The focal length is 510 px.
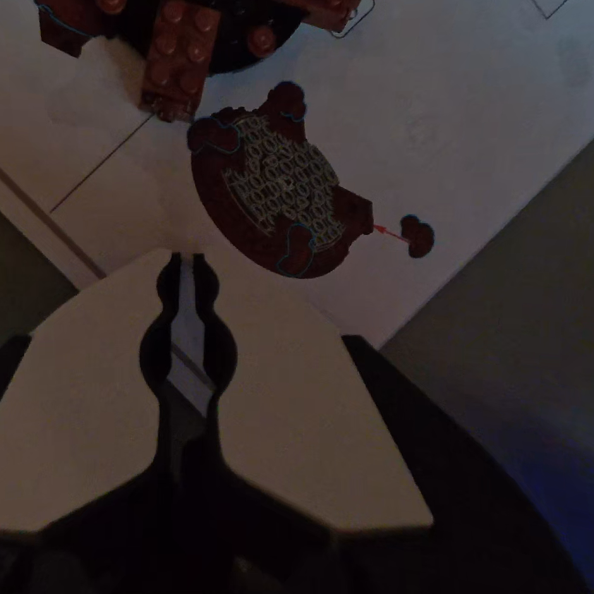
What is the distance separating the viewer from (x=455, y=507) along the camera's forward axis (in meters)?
0.07

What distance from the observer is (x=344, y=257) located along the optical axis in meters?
0.16

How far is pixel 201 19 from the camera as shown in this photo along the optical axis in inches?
5.00

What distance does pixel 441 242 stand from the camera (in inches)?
6.58

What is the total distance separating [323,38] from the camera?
150mm

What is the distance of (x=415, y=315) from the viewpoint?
16.7 cm

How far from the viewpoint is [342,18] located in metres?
0.14
